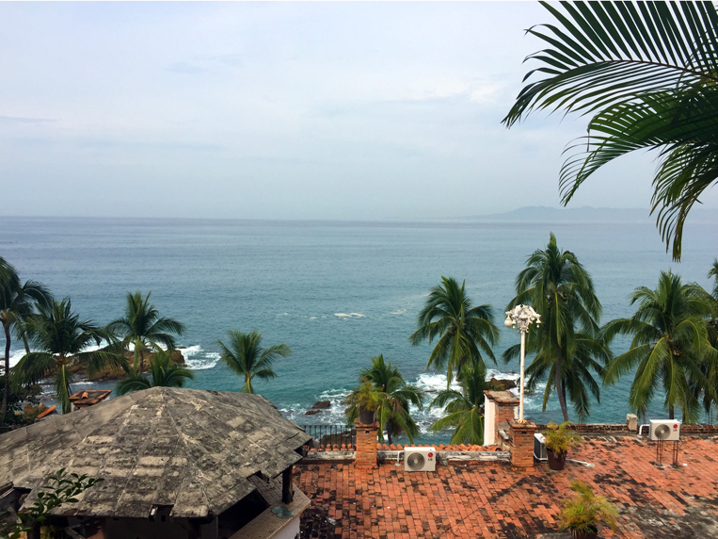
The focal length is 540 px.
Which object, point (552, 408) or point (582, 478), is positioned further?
point (552, 408)

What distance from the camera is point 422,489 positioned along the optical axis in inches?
542

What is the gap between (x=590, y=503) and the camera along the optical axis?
11.3 metres

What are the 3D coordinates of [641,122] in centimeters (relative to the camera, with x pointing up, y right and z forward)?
(102, 197, 374)

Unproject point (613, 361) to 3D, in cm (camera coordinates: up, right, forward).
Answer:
(-417, 1153, 2438)

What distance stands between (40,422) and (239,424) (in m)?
4.05

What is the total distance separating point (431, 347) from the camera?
6406 cm

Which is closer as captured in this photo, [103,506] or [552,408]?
[103,506]

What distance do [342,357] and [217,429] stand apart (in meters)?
46.6

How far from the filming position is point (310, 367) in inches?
2123

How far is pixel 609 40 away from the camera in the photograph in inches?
127

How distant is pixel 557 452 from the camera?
14.7m

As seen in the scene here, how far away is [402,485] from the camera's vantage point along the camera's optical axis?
14.0m

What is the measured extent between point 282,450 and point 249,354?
16110mm

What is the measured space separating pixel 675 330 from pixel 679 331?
106 centimetres

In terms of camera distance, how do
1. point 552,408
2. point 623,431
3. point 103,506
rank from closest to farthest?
point 103,506, point 623,431, point 552,408

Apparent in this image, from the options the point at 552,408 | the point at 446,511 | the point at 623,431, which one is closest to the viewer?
the point at 446,511

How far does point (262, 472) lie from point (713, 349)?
19.8 m

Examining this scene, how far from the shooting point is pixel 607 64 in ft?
10.8

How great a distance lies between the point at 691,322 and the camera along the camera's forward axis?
2138 centimetres

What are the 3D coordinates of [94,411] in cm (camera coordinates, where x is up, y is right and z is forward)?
(-286, -533, 1093)

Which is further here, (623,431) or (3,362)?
(3,362)

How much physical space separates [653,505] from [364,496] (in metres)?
7.01
